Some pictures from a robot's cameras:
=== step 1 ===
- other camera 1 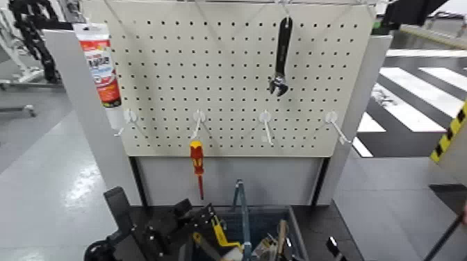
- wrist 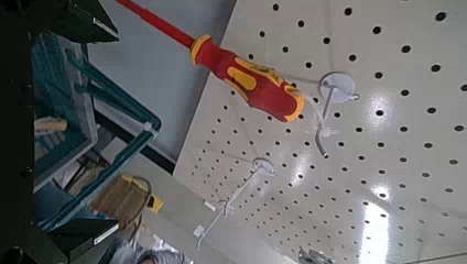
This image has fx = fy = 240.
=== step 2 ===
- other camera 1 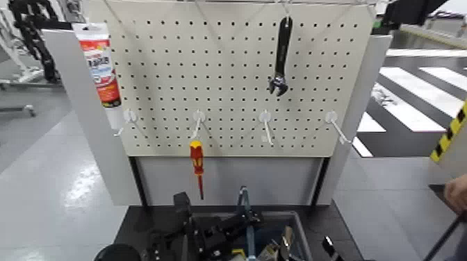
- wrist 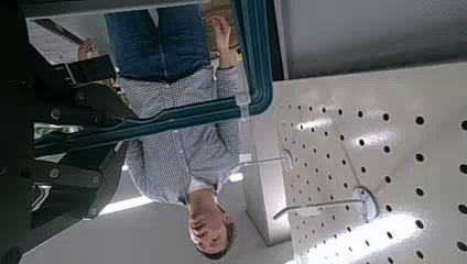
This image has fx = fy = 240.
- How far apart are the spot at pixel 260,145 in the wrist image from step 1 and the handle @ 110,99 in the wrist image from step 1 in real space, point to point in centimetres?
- 20.1 cm
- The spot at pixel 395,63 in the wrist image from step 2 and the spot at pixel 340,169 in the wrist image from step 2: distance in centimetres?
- 12.5 cm
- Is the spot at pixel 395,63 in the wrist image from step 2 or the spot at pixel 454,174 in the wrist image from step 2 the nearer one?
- the spot at pixel 454,174 in the wrist image from step 2
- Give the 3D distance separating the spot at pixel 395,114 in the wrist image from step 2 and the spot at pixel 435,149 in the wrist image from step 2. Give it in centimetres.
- 3.9 cm
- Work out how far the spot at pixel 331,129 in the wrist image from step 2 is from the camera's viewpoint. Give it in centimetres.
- 28.0 cm
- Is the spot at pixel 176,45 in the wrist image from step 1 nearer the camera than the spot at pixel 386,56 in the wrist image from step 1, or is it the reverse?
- the spot at pixel 386,56 in the wrist image from step 1
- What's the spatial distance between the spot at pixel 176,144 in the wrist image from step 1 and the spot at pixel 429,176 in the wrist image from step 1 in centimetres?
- 41.8 cm
